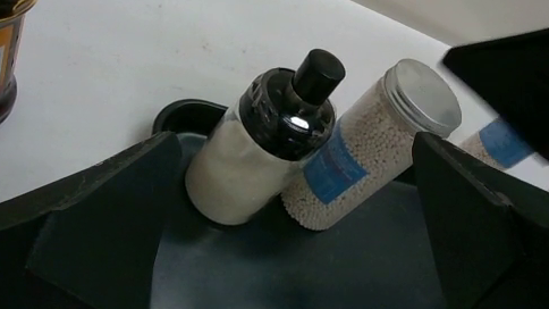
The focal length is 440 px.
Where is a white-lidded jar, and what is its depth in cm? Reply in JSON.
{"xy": [368, 151], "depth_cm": 29.3}
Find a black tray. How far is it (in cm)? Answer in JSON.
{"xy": [267, 287], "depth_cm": 30.3}
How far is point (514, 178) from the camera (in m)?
0.100
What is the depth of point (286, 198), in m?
0.353
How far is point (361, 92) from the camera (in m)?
0.530
